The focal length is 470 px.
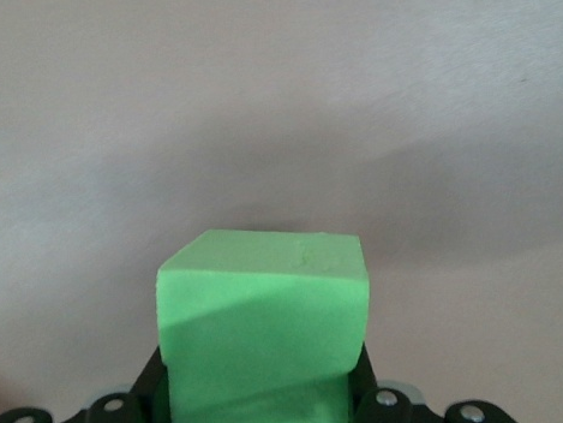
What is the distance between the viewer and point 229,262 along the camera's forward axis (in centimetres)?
13.5

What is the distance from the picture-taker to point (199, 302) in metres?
0.126

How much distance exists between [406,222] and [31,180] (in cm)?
24.0

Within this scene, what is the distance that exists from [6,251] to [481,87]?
319mm

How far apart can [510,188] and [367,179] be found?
80 millimetres

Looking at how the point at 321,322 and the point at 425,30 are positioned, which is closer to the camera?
the point at 321,322

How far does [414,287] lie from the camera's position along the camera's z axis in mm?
278

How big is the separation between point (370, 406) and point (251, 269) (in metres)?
0.045

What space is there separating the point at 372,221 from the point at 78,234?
18.9 cm

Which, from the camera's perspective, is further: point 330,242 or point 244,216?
point 244,216

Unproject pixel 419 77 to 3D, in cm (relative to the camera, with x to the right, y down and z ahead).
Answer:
(7.7, -7.4, 25.2)

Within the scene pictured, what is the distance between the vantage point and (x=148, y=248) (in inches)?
11.85

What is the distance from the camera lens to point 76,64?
28.3 cm

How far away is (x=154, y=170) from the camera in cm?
28.9

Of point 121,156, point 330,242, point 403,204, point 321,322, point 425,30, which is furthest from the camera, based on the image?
point 121,156

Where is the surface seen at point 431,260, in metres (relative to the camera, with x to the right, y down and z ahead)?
(0.088, 0.028, 0.273)

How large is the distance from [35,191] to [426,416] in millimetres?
280

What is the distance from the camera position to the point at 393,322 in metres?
0.285

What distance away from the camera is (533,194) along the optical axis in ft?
0.840

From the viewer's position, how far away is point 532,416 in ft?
0.929

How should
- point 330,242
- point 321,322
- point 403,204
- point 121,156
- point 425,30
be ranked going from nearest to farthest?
1. point 321,322
2. point 330,242
3. point 425,30
4. point 403,204
5. point 121,156

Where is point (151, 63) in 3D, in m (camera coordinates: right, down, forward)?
(-0.078, -0.089, 0.275)

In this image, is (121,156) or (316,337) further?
(121,156)
